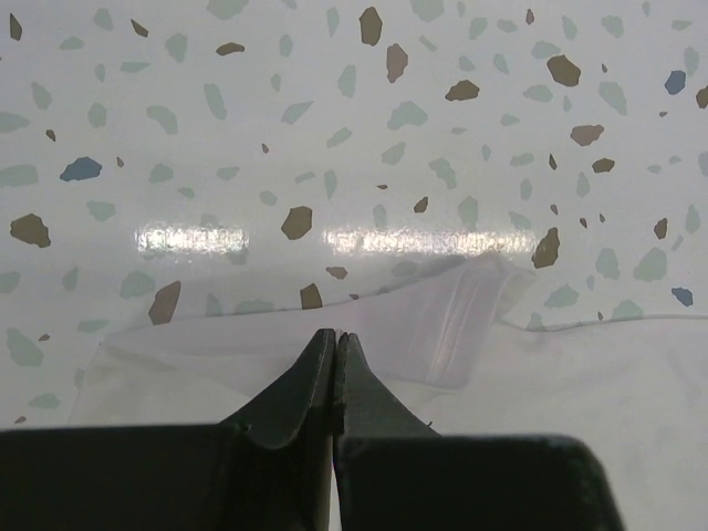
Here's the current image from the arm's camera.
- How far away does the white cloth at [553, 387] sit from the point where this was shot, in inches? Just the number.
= 9.6
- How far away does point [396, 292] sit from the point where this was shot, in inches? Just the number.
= 9.1
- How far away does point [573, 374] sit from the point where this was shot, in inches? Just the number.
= 9.7
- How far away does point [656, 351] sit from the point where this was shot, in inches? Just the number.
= 9.9
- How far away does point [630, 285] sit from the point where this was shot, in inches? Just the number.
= 9.8
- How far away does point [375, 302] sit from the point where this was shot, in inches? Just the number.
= 9.1
